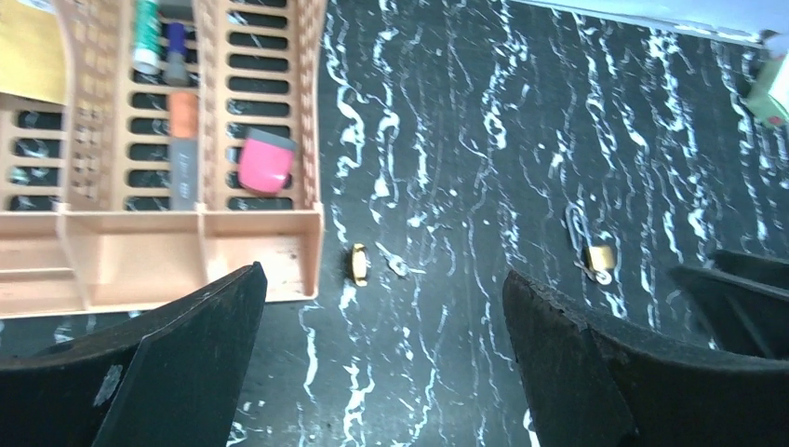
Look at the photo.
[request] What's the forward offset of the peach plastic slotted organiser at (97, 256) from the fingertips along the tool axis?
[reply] 9.1 centimetres
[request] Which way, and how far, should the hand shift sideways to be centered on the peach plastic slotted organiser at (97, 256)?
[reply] left by 21.4 centimetres
